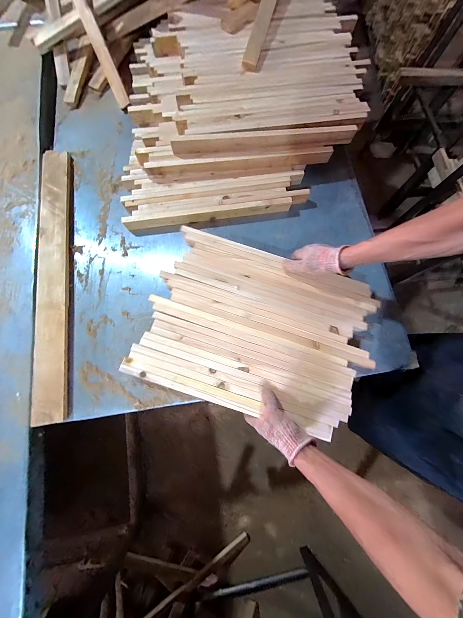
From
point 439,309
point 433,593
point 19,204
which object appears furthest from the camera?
point 439,309

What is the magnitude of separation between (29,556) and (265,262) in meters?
0.811

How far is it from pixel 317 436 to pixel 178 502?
36.82 inches

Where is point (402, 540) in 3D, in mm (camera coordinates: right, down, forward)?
(215, 290, 280)

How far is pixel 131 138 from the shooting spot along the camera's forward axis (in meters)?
0.669

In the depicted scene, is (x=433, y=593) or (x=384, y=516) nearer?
(x=433, y=593)

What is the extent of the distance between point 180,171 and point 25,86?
60.1 cm

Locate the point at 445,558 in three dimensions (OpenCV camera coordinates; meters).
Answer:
(0.245, 0.285, 0.255)

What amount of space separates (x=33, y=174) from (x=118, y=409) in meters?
0.707

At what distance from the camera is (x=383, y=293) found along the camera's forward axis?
0.601 m

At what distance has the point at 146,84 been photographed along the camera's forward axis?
27.24 inches

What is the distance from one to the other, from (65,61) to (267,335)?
109.9cm

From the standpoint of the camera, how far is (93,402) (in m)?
0.521

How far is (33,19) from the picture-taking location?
2.553ft

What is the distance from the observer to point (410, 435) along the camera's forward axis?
0.526 metres

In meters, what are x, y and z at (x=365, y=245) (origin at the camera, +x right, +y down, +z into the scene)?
(0.261, -0.123, 0.435)

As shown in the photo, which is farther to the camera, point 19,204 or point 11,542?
point 19,204

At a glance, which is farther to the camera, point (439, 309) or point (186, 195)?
point (439, 309)

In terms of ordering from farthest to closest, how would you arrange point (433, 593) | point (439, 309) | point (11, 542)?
1. point (439, 309)
2. point (11, 542)
3. point (433, 593)

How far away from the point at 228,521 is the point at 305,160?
1.434m

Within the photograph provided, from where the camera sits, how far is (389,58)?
4.499 ft

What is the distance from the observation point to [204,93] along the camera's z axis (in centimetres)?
60.7

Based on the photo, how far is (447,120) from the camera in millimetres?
1358
